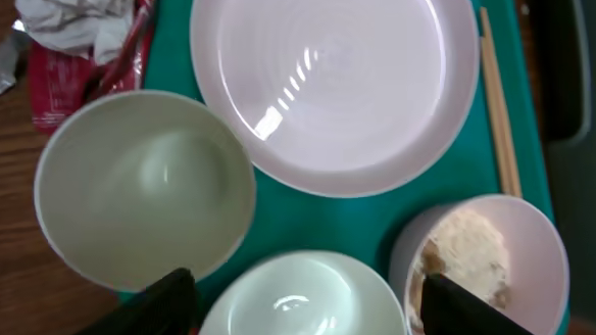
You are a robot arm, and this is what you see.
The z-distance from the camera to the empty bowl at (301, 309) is 22.0 centimeters.
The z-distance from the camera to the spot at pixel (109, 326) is 6.2 centimeters.
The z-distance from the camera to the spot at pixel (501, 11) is 23.6 centimeters.
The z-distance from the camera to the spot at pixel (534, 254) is 22.3 centimeters.
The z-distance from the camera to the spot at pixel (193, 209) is 16.0 centimeters.
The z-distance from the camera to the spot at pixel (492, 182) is 25.0 centimeters.
